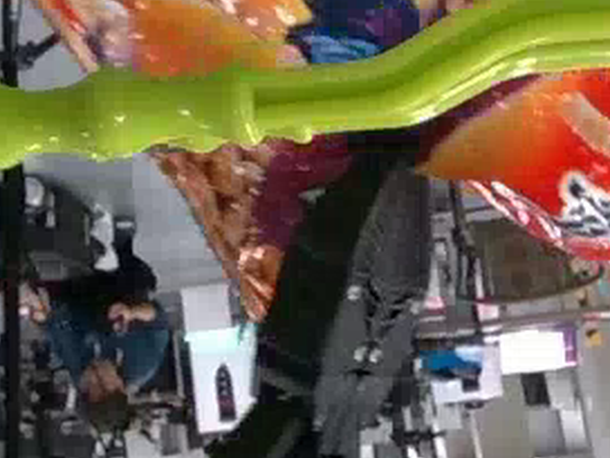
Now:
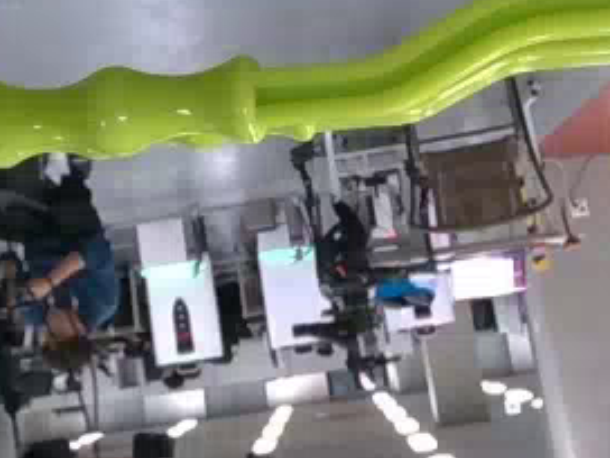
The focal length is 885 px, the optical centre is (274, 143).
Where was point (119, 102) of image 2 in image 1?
moved
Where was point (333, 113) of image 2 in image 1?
moved
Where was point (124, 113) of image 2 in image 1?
moved
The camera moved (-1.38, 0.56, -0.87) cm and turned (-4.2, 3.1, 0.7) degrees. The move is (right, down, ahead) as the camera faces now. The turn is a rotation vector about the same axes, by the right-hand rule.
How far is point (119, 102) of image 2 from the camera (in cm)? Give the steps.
In image 1: it moved, so can't triangulate
Depth ≈ 15.1 cm
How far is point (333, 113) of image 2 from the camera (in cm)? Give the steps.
In image 1: it moved, so can't triangulate
Depth ≈ 15.2 cm
